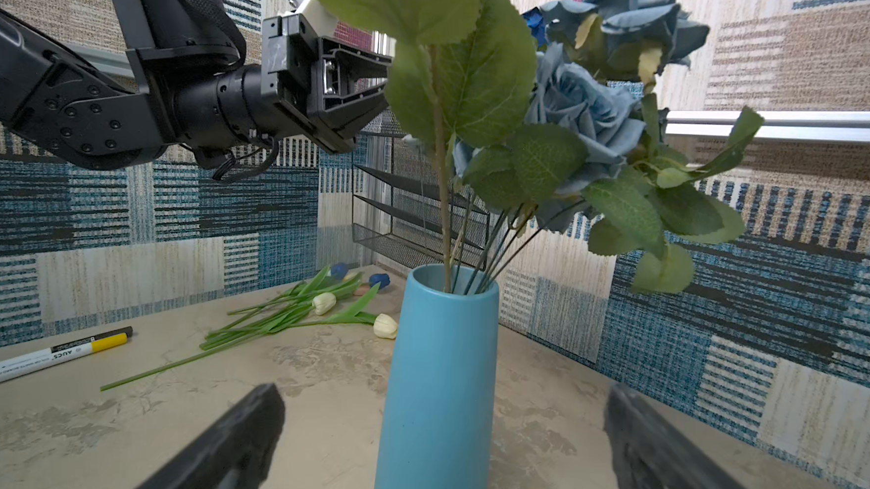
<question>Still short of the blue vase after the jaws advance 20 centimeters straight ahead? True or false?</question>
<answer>false</answer>
